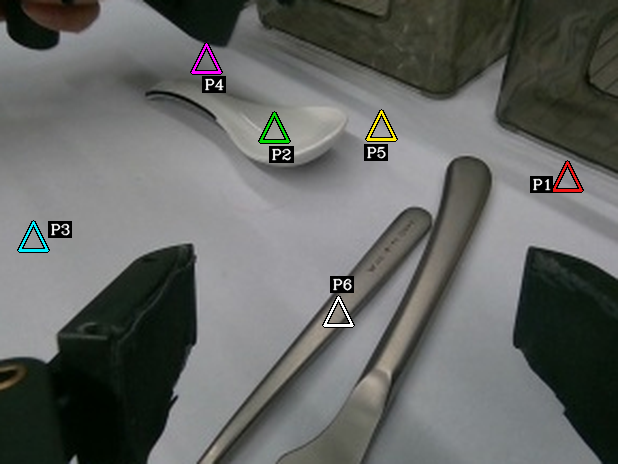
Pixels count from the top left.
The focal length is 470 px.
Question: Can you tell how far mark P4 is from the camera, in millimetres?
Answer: 287 mm

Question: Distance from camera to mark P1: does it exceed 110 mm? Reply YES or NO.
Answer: YES

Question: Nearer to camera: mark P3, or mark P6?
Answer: mark P6

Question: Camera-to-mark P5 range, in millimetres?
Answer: 222 mm

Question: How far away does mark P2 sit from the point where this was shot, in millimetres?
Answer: 223 mm

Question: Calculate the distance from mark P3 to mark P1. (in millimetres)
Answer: 228 mm

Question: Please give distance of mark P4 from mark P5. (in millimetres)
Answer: 130 mm

